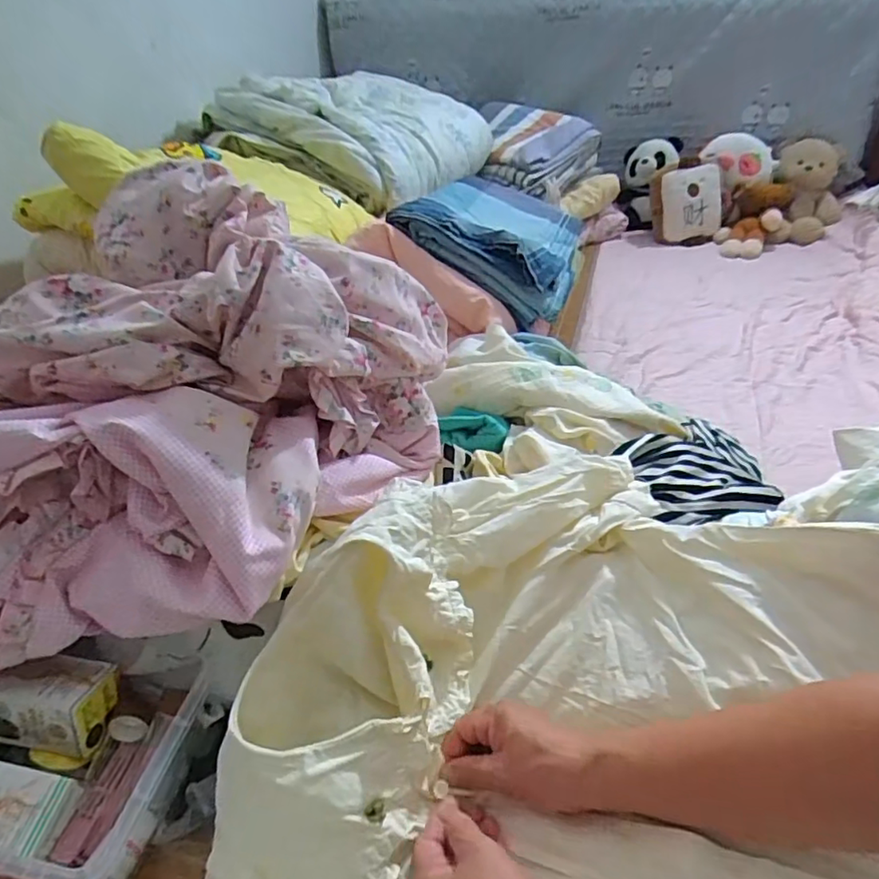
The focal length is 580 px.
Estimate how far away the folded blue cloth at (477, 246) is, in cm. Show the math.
Edges: (406, 202), (553, 322)
Actual size ≈ 32.2 cm
Size in the image = √((553 − 406)² + (322 − 202)²) = 190 px
Depth = focal length × actual size ÷ size in the image = 580 × 32.2 ÷ 190 = 98.3 cm
